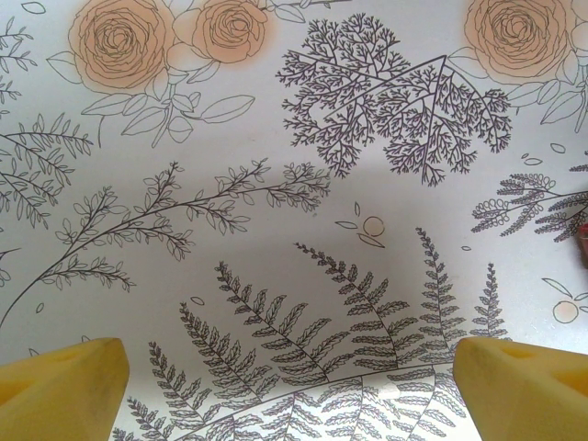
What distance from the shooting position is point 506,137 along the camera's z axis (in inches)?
5.03

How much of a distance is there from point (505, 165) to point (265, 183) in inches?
3.41

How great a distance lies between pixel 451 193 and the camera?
5.01 inches

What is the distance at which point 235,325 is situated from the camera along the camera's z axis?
0.417ft

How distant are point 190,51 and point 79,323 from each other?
0.108 m

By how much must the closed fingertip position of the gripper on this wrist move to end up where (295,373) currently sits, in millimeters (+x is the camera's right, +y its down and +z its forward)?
(-2, 19, 32)

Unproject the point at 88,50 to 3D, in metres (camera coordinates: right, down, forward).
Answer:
(-0.079, -0.064, 0.133)

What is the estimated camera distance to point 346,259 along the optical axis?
0.417ft

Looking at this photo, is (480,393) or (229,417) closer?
(480,393)

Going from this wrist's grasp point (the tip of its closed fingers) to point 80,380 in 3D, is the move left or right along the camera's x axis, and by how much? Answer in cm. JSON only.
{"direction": "left", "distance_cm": 4.6}

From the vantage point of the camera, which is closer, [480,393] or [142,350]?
[480,393]

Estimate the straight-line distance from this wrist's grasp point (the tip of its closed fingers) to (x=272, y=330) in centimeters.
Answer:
3.5

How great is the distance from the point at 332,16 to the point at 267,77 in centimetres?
3.3

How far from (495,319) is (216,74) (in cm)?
13.3

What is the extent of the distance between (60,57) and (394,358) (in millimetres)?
166

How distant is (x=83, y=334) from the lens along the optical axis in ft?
0.421

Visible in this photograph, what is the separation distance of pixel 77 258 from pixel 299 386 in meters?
0.093

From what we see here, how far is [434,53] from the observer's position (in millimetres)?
130

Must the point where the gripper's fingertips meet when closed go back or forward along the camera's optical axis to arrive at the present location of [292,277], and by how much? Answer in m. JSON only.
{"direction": "forward", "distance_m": 0.034}

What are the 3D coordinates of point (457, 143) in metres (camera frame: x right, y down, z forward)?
(0.058, -0.028, 0.128)

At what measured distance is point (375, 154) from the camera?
0.129 m

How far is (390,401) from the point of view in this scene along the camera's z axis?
0.408 feet

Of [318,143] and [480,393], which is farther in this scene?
[318,143]

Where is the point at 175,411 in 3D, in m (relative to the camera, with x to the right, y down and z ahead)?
(-0.043, 0.068, 0.126)

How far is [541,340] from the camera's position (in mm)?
124
